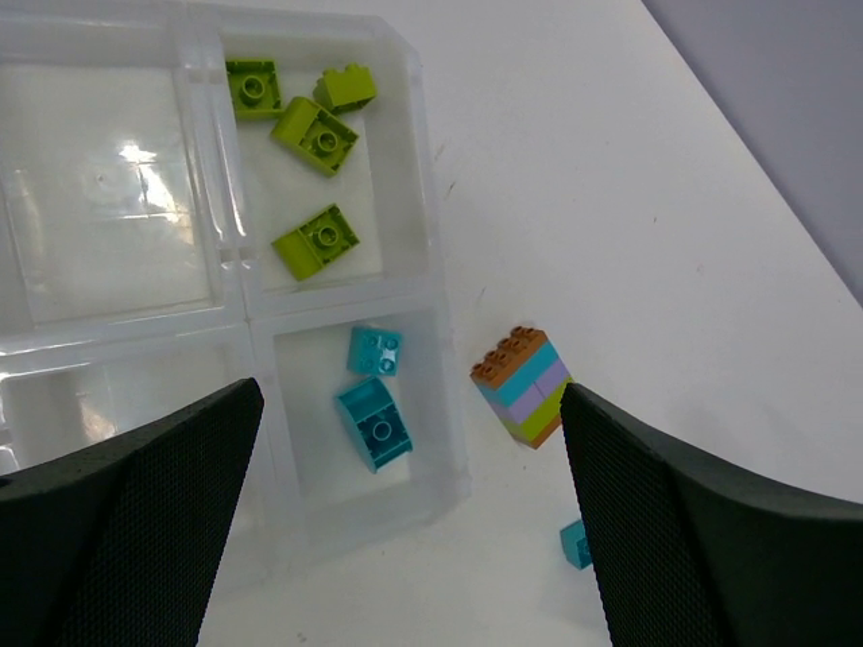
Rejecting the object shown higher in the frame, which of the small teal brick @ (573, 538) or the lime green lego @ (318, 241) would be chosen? the small teal brick
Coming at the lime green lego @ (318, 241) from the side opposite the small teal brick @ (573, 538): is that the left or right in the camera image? left
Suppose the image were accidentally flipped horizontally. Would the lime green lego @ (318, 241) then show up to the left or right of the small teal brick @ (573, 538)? right
